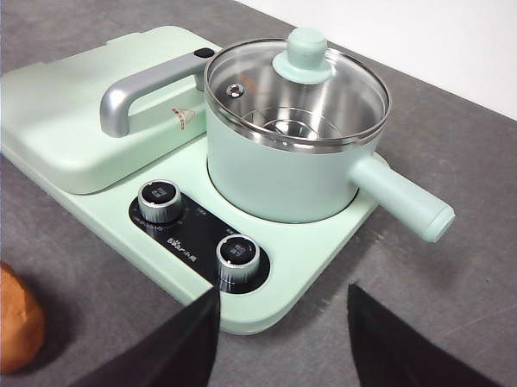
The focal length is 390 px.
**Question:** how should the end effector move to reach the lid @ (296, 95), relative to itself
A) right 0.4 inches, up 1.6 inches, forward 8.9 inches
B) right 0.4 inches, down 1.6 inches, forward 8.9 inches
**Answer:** A) right 0.4 inches, up 1.6 inches, forward 8.9 inches

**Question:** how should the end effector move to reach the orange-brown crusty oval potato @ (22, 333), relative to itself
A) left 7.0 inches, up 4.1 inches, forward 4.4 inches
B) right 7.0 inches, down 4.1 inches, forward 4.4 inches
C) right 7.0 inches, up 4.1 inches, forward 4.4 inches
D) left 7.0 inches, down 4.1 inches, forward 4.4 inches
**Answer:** D) left 7.0 inches, down 4.1 inches, forward 4.4 inches

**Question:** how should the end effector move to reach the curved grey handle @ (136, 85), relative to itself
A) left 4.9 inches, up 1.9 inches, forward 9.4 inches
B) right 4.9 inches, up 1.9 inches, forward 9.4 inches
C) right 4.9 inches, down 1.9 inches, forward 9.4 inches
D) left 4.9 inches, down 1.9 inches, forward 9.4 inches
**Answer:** A) left 4.9 inches, up 1.9 inches, forward 9.4 inches

